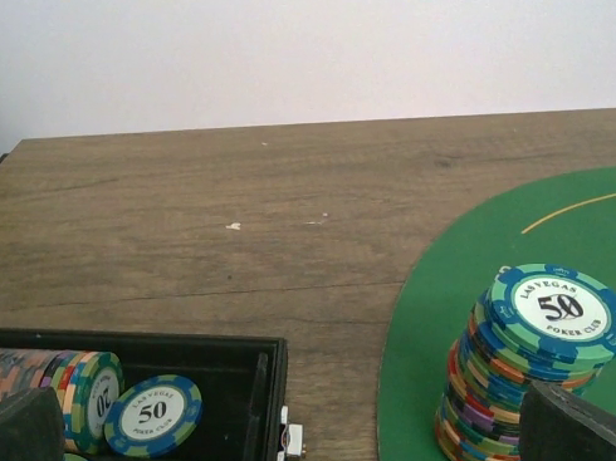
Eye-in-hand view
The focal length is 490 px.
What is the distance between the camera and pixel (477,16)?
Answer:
43.3cm.
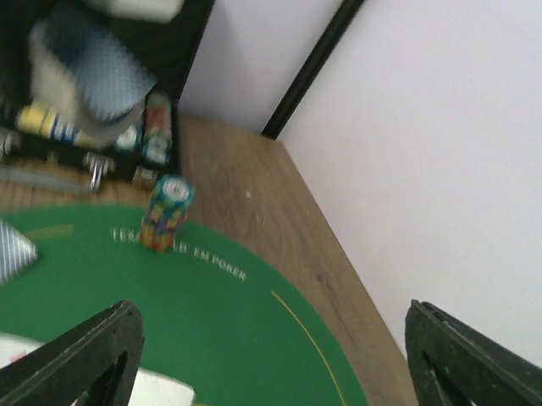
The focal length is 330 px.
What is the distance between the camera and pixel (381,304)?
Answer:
51.2cm.
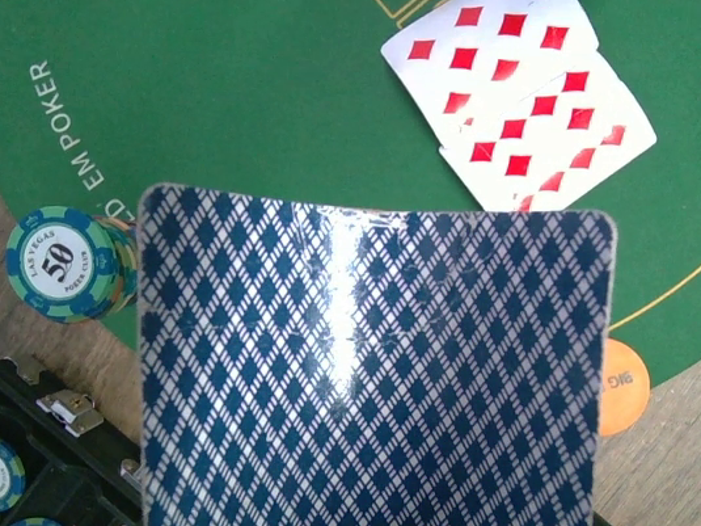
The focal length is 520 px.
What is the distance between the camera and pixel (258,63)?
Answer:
26.0cm.
